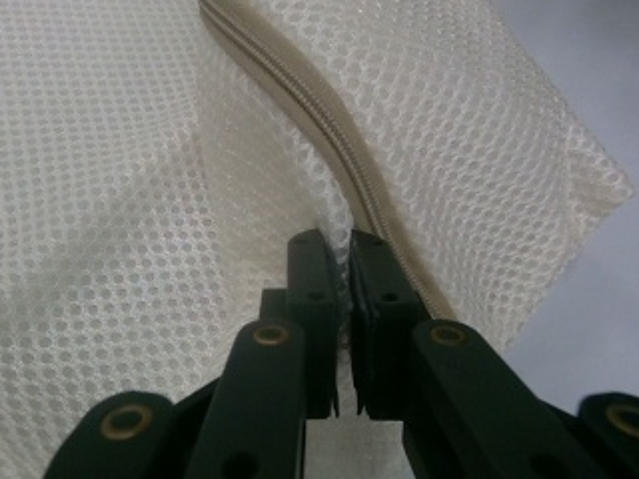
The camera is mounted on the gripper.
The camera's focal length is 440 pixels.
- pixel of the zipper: [340, 128]
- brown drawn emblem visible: nope
